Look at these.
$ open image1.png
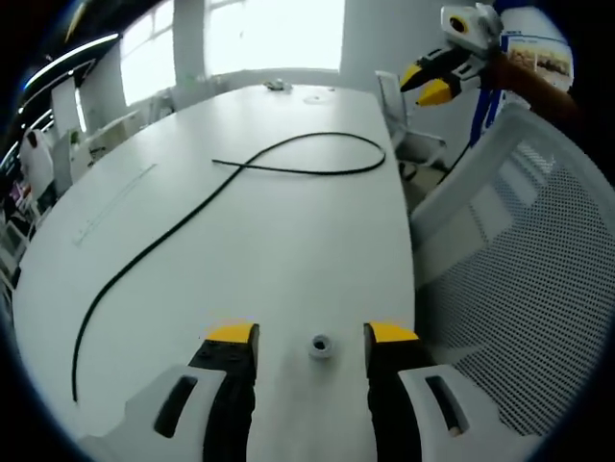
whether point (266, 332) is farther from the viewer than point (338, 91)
no
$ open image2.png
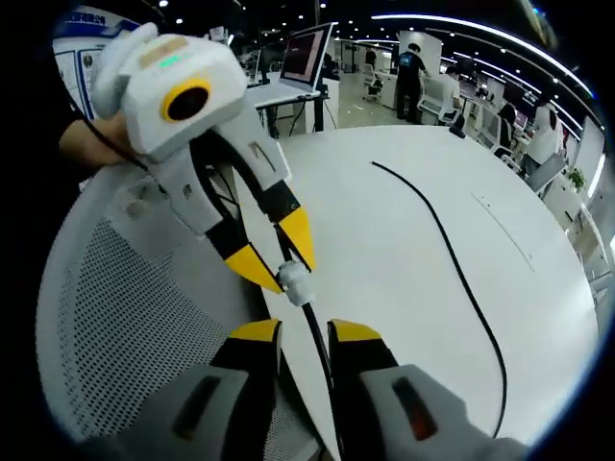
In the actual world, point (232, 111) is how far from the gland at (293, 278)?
approx. 11.6 centimeters
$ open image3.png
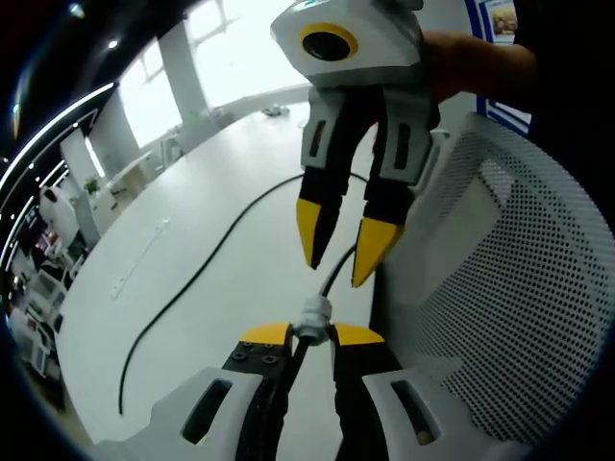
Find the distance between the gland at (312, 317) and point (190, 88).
approx. 310.7 centimeters
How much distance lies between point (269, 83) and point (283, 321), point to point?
approx. 242.8 centimeters
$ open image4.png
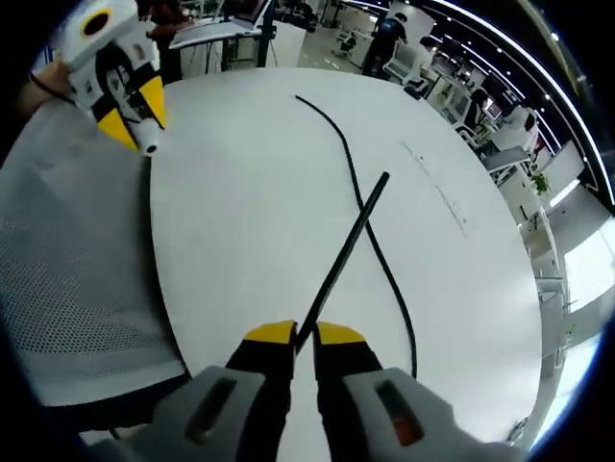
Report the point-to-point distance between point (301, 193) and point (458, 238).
approx. 35.1 centimeters
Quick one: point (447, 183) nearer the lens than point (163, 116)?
no
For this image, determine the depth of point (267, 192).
approx. 28.5 centimeters
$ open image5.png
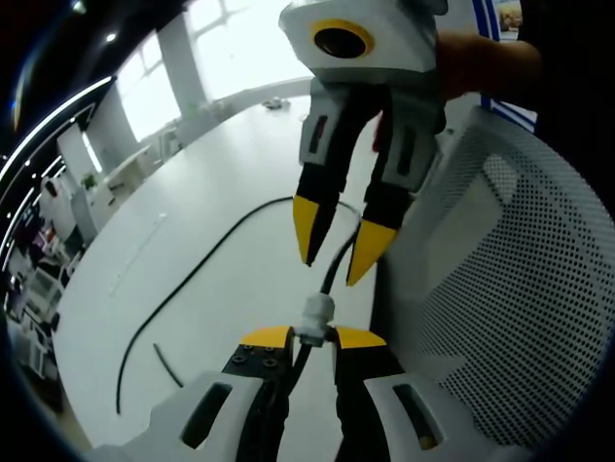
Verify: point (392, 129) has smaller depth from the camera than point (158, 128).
yes
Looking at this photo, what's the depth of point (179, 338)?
approx. 24.2 centimeters
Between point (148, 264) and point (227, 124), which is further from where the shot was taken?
point (227, 124)
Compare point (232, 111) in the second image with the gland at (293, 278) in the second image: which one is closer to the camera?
point (232, 111) in the second image
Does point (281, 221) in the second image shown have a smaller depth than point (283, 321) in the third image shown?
yes
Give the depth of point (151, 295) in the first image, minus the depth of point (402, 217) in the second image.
-19.0 centimeters
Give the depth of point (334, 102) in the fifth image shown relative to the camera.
approx. 11.1 centimeters
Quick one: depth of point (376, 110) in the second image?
approx. 318.7 centimeters
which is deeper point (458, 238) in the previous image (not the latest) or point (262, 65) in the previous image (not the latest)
point (262, 65) in the previous image (not the latest)
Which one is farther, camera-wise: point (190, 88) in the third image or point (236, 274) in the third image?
point (190, 88) in the third image
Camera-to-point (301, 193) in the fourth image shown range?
approx. 29.9 centimeters
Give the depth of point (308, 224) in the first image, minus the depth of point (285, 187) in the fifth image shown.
-20.4 centimeters
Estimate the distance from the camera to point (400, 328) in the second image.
approx. 23.0 centimeters
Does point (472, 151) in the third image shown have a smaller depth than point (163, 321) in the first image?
yes
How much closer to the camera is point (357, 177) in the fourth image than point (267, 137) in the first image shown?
12.1 centimeters
